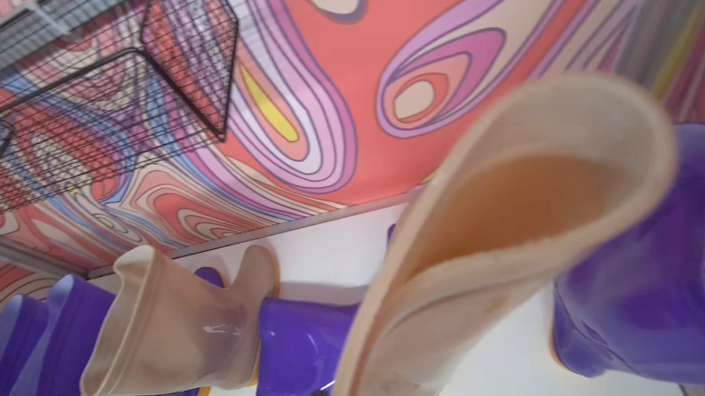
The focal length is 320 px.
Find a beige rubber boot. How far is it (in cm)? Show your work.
Location: (180, 339)
Endpoints: (178, 264), (178, 390)
Size in the image = 390 − 264 = 126 px
True size ≈ 15.0 cm
Depth = focal length × true size / size in the image = 320 × 15.0 / 126 = 38.1 cm
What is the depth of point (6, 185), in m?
0.595
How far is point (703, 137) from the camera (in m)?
0.214
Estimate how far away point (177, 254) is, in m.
0.780
